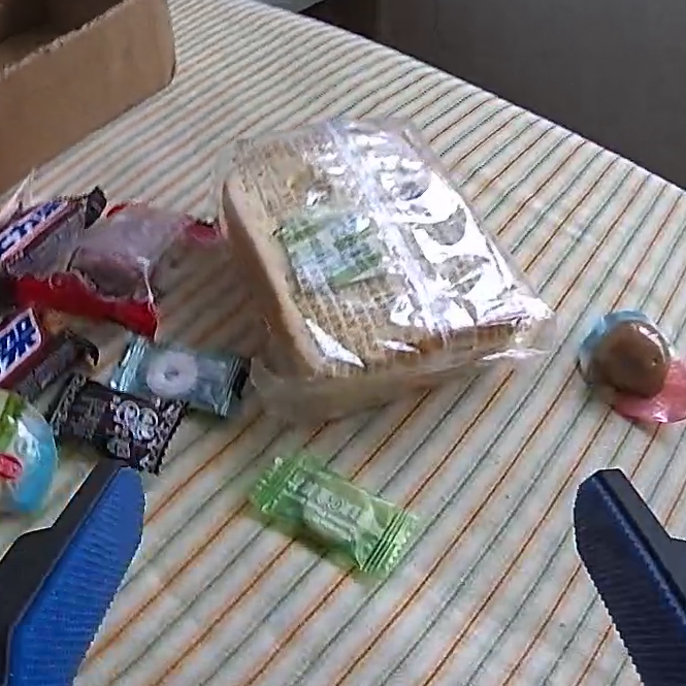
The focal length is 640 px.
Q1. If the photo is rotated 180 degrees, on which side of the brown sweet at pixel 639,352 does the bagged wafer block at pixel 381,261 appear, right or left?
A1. right

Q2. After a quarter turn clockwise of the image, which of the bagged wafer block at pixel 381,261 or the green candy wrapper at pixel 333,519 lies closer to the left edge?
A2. the green candy wrapper

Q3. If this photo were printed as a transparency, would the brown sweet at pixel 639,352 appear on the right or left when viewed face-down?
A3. left

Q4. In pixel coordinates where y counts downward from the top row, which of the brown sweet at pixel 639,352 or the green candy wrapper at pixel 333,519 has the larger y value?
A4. the green candy wrapper

